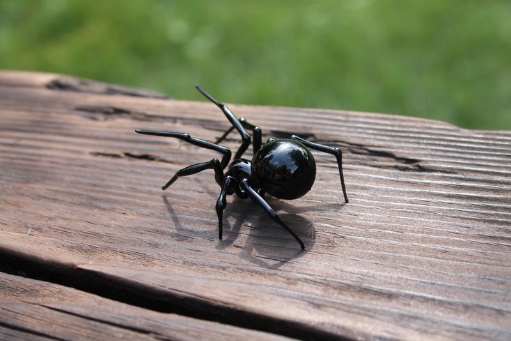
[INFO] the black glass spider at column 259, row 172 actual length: 6.0 cm
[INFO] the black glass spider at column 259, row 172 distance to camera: 21.3 cm
